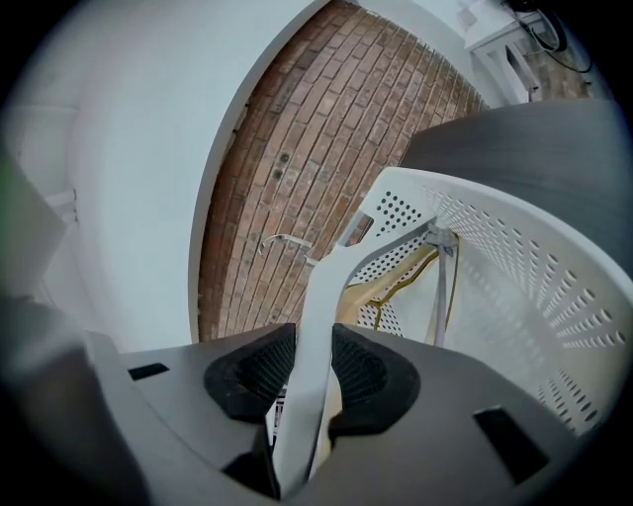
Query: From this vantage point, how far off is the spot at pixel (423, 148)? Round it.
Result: Approximately 42 centimeters.
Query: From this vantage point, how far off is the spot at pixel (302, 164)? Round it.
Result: Approximately 55 centimeters.
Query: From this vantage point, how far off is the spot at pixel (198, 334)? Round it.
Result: Approximately 83 centimeters.
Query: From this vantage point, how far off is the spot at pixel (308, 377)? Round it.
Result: Approximately 10 centimeters.
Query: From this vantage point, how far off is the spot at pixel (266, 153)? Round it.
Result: Approximately 52 centimeters.
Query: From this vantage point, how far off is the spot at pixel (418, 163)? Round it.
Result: Approximately 43 centimeters.
